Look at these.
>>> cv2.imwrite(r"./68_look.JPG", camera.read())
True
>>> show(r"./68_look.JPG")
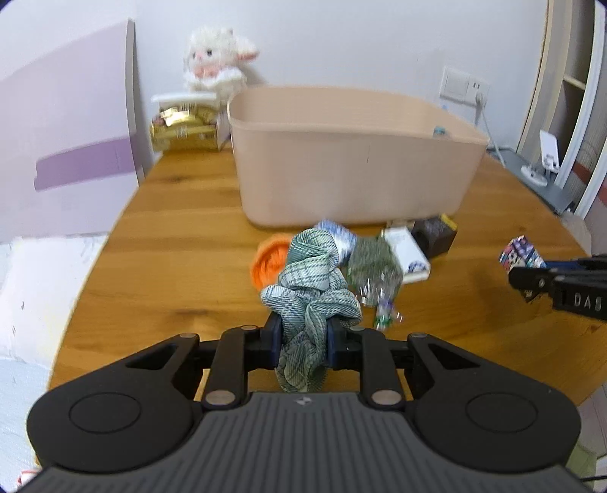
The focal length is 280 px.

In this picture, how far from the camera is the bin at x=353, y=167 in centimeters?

24.7 cm.

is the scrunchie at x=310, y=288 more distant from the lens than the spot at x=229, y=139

No.

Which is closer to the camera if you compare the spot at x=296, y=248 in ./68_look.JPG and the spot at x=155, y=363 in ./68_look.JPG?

The spot at x=155, y=363 in ./68_look.JPG.

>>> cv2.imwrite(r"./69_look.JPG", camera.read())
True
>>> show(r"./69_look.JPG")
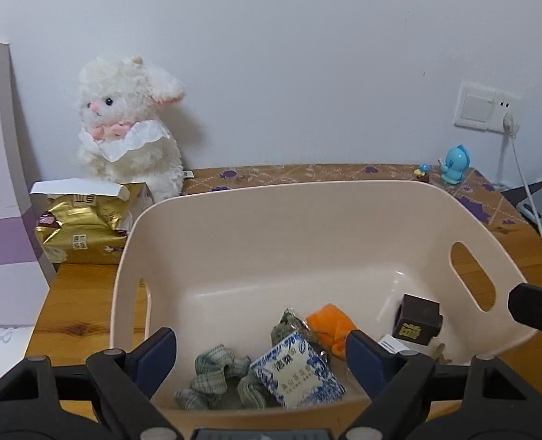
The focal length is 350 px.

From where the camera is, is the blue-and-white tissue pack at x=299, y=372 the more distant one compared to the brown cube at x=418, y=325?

No.

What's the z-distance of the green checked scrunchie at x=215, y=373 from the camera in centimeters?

24.5 cm.

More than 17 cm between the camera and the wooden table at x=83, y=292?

Yes.

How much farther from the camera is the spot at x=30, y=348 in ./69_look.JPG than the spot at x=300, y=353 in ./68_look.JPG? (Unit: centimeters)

16.7 cm.

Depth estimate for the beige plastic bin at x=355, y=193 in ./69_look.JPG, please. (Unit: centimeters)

33.4 cm.

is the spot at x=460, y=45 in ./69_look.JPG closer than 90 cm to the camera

Yes.

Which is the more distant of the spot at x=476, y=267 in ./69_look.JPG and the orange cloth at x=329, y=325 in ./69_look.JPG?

The spot at x=476, y=267 in ./69_look.JPG.

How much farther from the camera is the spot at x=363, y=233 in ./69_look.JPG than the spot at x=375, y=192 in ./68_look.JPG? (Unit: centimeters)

8.7 cm.

